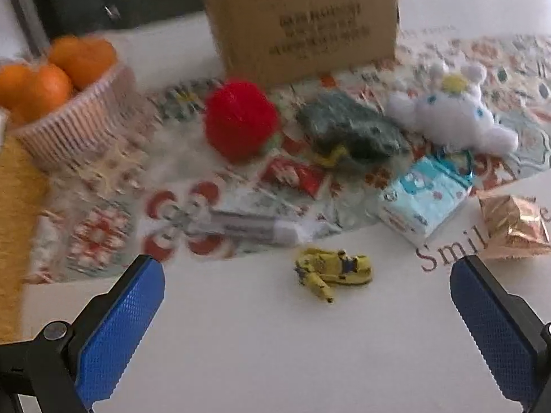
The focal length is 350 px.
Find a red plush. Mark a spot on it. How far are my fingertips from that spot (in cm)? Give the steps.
Where the fingertips would meet: pixel (306, 250), depth ≈ 13.1 cm
Red plush: pixel (240, 118), depth ≈ 31.6 cm
Ahead = object depth - fingertip depth = 31.6 - 13.1 = 18.5 cm
Right of the fingertips ≈ -6.1 cm
Down from the fingertips ≈ -7.3 cm
Total distance = √(ahead² + right² + down²) = √(18.5² + (-6.1)² + (-7.3)²) = 20.8 cm
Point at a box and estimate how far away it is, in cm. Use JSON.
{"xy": [297, 11], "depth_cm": 36.7}
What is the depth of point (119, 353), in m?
0.074
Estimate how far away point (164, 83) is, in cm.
48.0
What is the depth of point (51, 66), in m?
0.323
